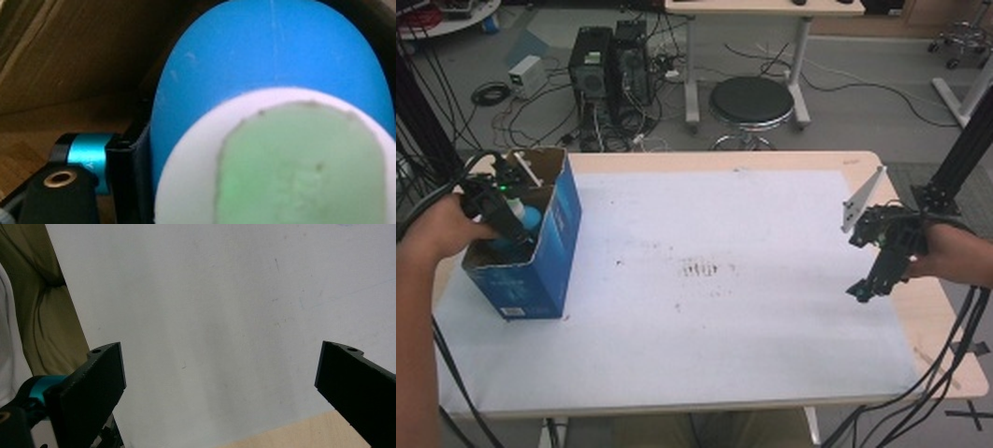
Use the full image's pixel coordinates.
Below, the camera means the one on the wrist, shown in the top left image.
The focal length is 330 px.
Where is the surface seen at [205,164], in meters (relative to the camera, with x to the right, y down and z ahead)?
(0.001, 0.010, 0.062)

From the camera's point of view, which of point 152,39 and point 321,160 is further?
point 152,39

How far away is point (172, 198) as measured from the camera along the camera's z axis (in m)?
0.064

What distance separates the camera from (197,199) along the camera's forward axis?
0.062 m

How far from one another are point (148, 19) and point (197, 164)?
0.133m

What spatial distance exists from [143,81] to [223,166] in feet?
0.620

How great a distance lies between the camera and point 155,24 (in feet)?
0.626

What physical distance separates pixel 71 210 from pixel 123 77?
0.152m

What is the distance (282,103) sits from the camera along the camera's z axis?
57 millimetres

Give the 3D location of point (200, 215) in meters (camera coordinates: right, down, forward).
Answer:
(0.001, 0.019, 0.062)

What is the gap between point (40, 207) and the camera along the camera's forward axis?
6.7 cm

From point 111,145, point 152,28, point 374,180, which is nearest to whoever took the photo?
point 374,180

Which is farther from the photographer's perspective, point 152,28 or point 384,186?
point 152,28

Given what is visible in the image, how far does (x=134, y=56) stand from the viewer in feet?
0.655

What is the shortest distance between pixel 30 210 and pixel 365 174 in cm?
6.3

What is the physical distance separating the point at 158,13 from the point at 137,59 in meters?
0.037

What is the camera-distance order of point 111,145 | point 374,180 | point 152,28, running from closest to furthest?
point 374,180 → point 111,145 → point 152,28

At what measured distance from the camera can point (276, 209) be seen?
0.058 m

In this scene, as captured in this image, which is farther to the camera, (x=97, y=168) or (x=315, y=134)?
(x=97, y=168)

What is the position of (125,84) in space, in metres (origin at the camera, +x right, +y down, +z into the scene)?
(-0.047, -0.018, 0.223)

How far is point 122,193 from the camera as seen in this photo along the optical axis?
3.32 inches

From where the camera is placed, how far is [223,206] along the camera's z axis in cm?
6.1
